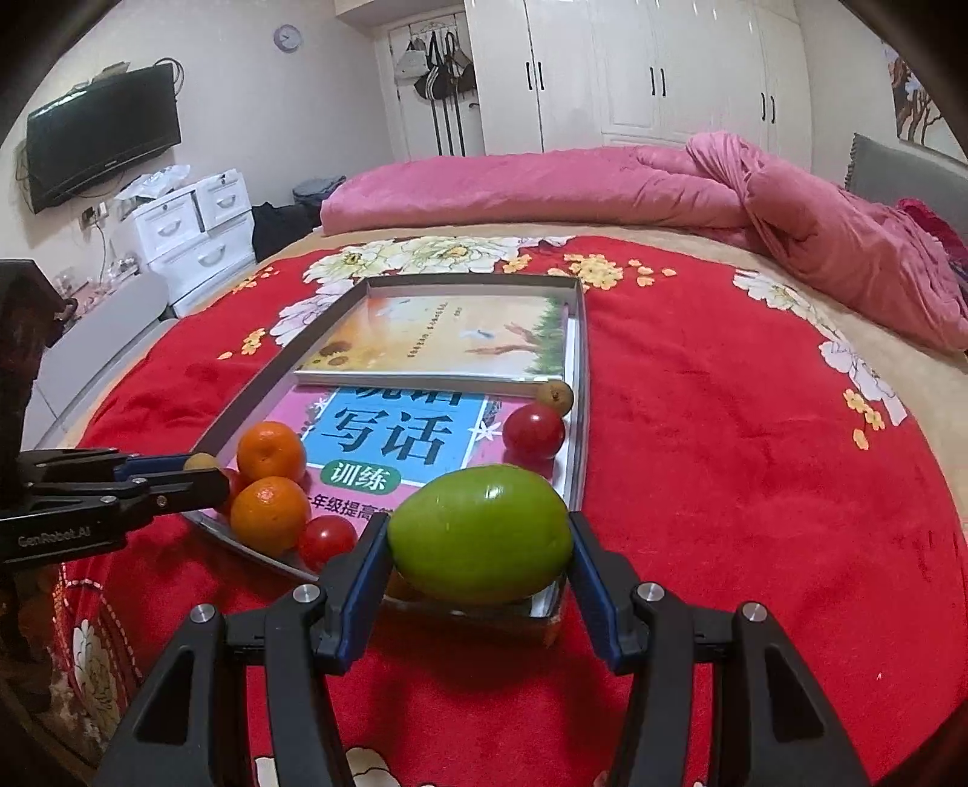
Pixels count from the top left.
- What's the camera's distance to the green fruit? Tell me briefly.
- In this image, the depth of the green fruit is roughly 9.6 centimeters.
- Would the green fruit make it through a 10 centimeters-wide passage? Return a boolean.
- true
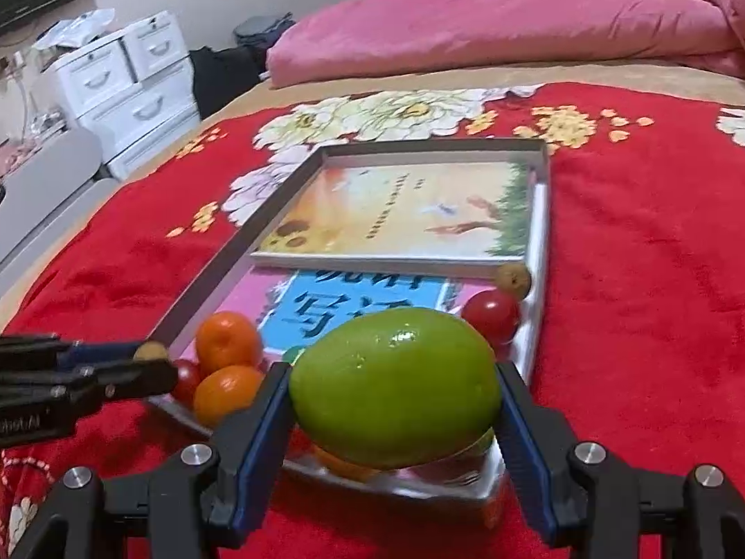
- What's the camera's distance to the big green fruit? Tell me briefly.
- In this image, the depth of the big green fruit is roughly 9.6 centimeters.
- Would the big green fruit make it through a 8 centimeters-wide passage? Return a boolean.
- true
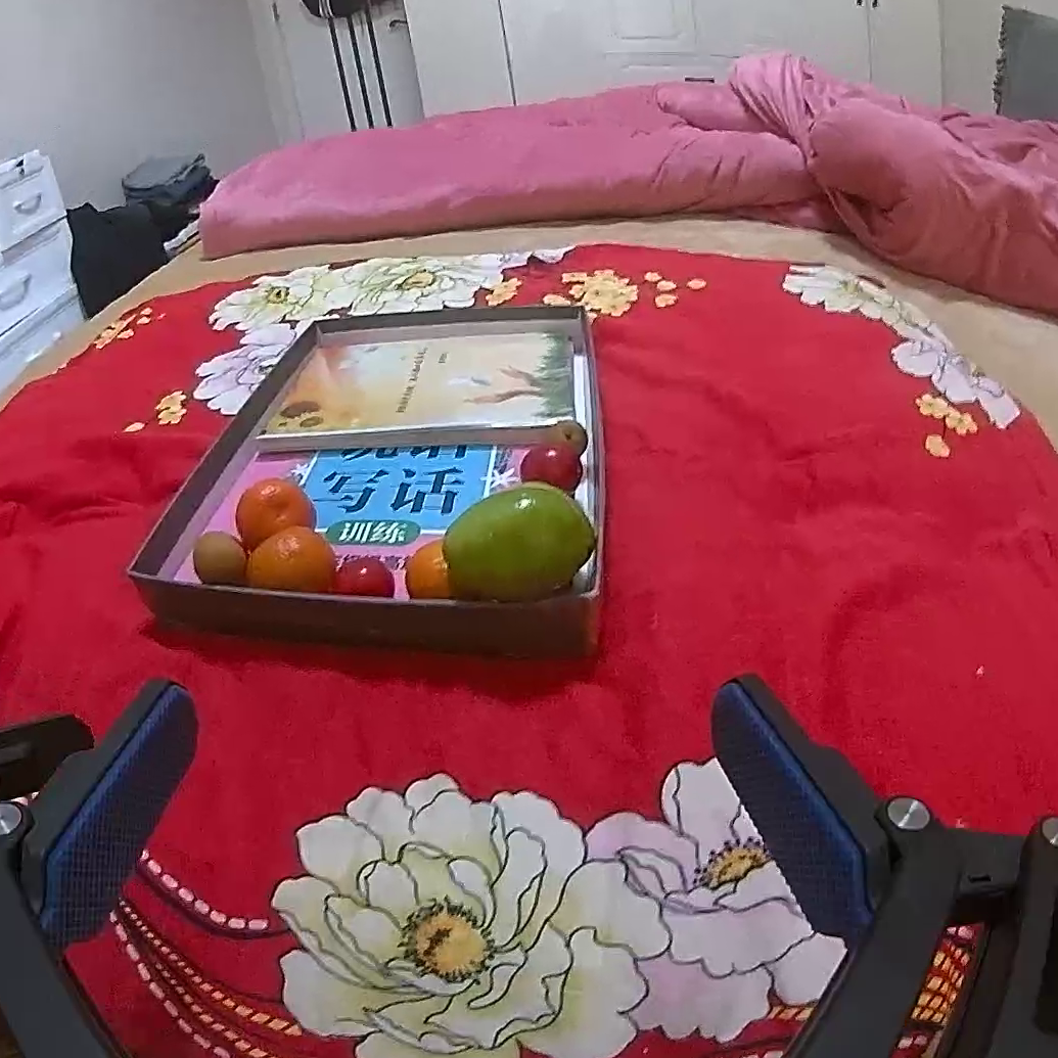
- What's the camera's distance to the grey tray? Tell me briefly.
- In this image, the depth of the grey tray is roughly 26.0 centimeters.
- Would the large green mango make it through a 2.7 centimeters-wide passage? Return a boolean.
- false
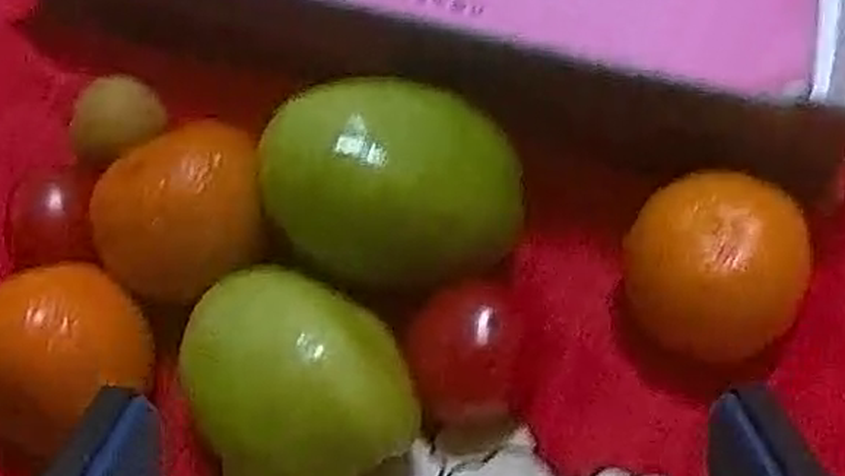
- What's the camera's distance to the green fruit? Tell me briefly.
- In this image, the depth of the green fruit is roughly 15.2 centimeters.
